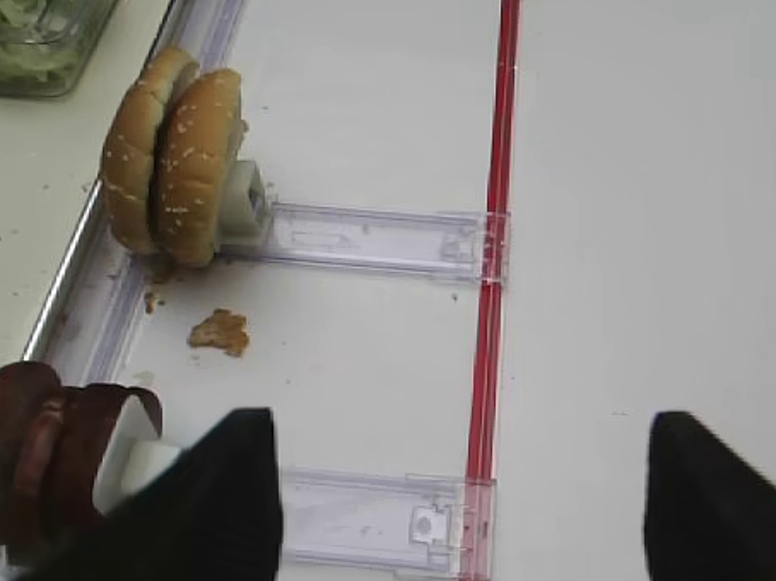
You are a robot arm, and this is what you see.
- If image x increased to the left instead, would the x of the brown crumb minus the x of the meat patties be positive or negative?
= negative
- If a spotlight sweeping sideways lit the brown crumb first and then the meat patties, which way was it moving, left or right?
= left
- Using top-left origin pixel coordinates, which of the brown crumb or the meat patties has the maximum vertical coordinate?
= the meat patties
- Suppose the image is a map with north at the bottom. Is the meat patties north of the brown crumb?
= yes
